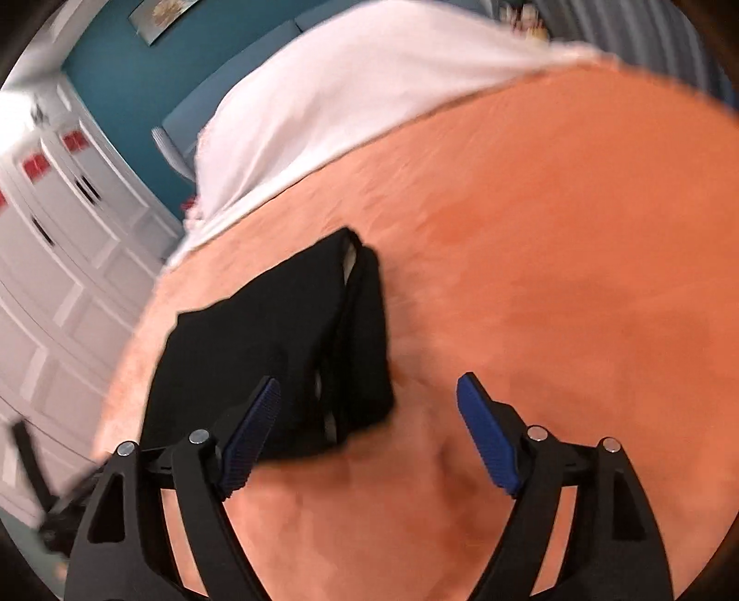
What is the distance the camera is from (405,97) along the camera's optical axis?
53.3 centimetres

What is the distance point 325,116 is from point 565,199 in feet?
1.92

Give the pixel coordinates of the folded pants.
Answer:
[277,351]

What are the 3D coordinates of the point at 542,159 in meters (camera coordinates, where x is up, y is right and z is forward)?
(0.177, 0.219, 0.278)

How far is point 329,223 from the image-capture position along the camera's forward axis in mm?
398

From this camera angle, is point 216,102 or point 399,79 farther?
point 216,102

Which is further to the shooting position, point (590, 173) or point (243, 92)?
point (243, 92)

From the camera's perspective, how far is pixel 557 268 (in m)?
0.18

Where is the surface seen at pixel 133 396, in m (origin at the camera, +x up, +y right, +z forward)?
(-0.178, -0.434, 0.367)

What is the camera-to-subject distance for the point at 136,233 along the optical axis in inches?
49.95

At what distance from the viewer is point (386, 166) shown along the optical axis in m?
0.46

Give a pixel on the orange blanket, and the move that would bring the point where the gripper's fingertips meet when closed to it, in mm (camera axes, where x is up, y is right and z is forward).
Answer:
[553, 278], offset (52, 134, 46)

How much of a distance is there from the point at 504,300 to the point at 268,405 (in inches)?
6.47

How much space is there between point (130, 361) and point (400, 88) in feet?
2.97

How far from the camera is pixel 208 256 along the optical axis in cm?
62.4

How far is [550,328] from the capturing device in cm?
15.4

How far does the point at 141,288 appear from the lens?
4.015 feet

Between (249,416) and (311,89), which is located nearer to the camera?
(249,416)

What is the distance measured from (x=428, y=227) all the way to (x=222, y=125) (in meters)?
0.88
